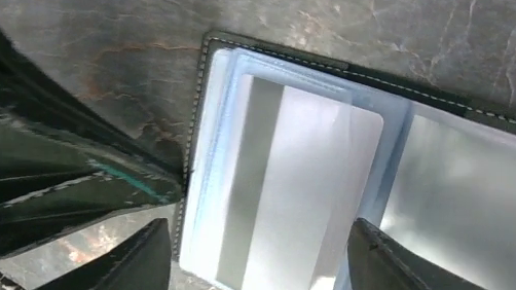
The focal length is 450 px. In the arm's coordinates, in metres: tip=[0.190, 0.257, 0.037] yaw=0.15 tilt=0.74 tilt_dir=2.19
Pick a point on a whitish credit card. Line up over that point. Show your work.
Whitish credit card: pixel (293, 196)
Spot straight below the gripper: (277, 212)
Gap right in the image ≈ 0.006 m
Gap up in the image ≈ 0.006 m
Image right, in the arm's axes = (cos(yaw), sin(yaw)) = (cos(0.15), sin(0.15)) = (0.989, 0.149)
Image up, in the arm's axes = (-sin(yaw), cos(yaw)) = (-0.149, 0.989)
Move = gap right · image right + gap up · image up = 0.006 · (0.989, 0.149) + 0.006 · (-0.149, 0.989) = (0.005, 0.007) m
Target = tip + move = (0.190, 0.257) + (0.005, 0.007) = (0.195, 0.264) m
Distance to move = √(0.005² + 0.007²) = 0.009 m
Lined up to begin with (within 0.02 m)? 0.009 < 0.02, so yes
